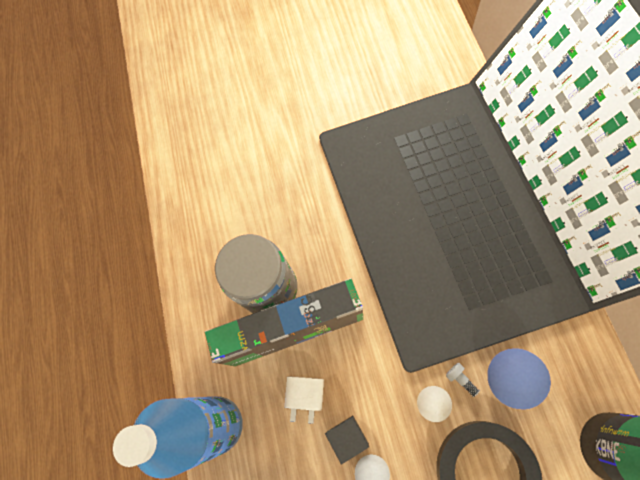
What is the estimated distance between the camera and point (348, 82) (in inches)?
27.72

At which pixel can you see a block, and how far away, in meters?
(347, 439), 0.512 meters

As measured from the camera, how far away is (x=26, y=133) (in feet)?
4.92

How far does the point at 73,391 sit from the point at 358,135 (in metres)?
1.07

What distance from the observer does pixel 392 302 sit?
580mm

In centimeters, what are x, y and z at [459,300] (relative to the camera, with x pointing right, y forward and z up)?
(17.7, 57.2, -7.7)

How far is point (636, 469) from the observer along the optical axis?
1.352 ft

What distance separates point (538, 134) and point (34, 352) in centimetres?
135.1

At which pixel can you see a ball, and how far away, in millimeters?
(372,468), 499 millimeters

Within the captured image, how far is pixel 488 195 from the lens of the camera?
611 millimetres

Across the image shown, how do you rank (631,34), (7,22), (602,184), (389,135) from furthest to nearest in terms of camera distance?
(7,22) → (389,135) → (602,184) → (631,34)

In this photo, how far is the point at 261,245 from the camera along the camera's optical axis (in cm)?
50.4

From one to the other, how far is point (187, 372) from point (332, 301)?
230mm

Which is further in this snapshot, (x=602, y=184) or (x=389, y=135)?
(x=389, y=135)

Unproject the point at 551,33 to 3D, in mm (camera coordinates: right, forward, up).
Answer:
(276, 539, 246)

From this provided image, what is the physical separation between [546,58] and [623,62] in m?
0.10

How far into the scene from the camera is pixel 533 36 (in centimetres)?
56.2

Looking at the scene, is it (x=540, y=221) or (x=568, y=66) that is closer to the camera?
(x=568, y=66)

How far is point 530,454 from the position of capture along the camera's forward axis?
501 mm
